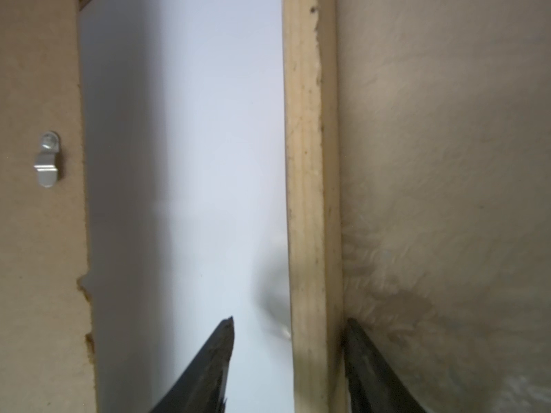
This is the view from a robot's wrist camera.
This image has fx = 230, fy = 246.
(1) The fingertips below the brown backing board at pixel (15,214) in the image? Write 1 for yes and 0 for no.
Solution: 1.
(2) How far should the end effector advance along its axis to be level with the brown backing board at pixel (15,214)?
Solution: About 2 cm along the axis.
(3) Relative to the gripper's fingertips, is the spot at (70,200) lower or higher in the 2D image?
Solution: The spot at (70,200) is higher in the 2D image.
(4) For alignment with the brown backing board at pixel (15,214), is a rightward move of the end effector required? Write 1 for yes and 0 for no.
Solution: 0
